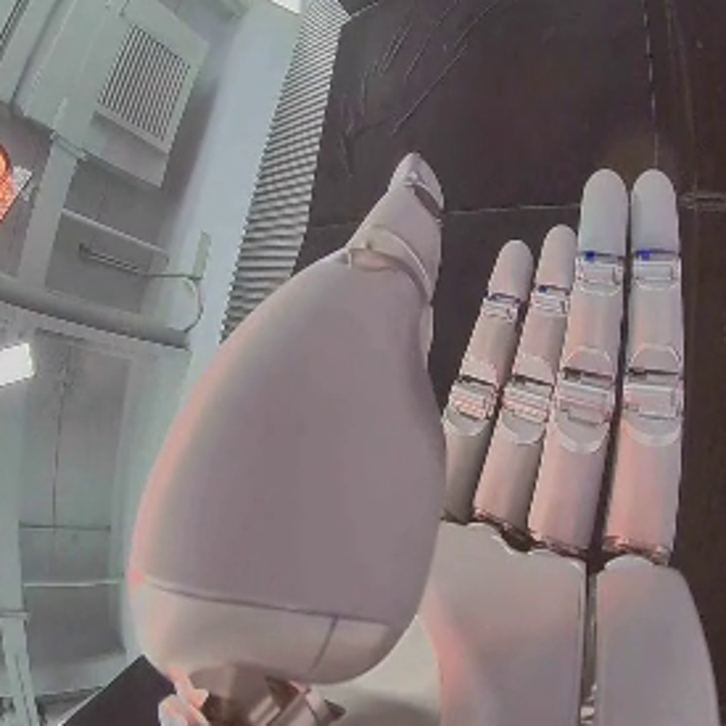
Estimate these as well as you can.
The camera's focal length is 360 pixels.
Q1. Between the surface at (299, 14) and the surface at (143, 360), which is further from where the shot was taken?
A1. surface at (143, 360)

Q2. Between the surface at (175, 194) and the surface at (204, 275), which is further from where the shot was taken?
A2. surface at (175, 194)

Q3. Between the surface at (270, 27) and the surface at (186, 128), which is further from where the shot was taken?
A3. surface at (186, 128)

Q4. From this vantage point, how far off is the surface at (159, 3)? (in m)
A4. 1.52

